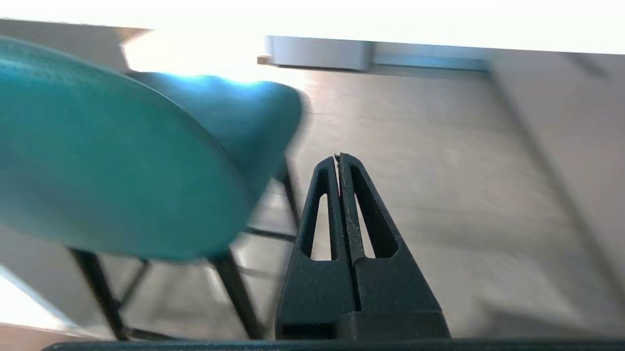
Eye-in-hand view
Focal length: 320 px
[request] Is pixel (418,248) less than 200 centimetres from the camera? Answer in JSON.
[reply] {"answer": true}
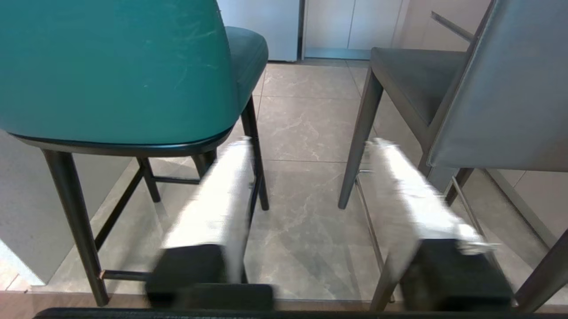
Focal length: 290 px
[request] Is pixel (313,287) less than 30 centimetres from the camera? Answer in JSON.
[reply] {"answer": false}
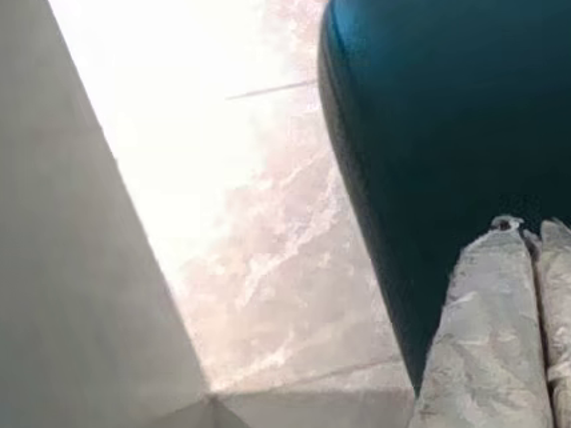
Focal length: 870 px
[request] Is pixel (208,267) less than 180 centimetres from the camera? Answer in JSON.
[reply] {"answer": true}
